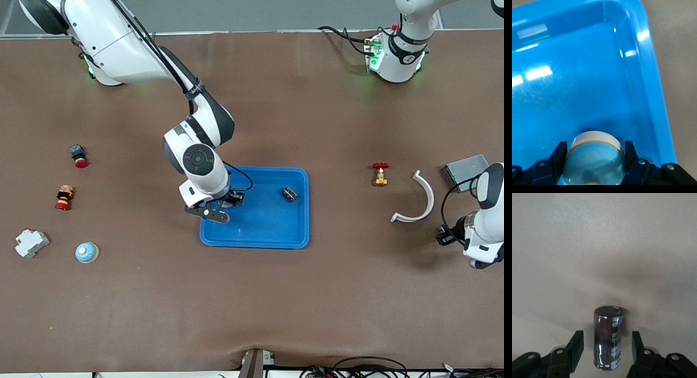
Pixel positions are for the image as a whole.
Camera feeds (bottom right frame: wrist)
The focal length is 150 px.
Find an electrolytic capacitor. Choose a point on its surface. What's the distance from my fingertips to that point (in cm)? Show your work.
Where the fingertips would meet: pixel (607, 343), depth ≈ 16.4 cm
Electrolytic capacitor: pixel (608, 337), depth ≈ 14.3 cm
Forward = object depth - fingertip depth = 14.3 - 16.4 = -2.1 cm
Right of the fingertips ≈ 0.3 cm
Down from the fingertips ≈ -1.4 cm
Straight-line distance = √(forward² + right² + down²) = √((-2.1)² + 0.3² + (-1.4)²) = 2.5 cm
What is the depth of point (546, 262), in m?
0.16
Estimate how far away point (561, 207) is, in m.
0.15
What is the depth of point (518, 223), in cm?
15.7
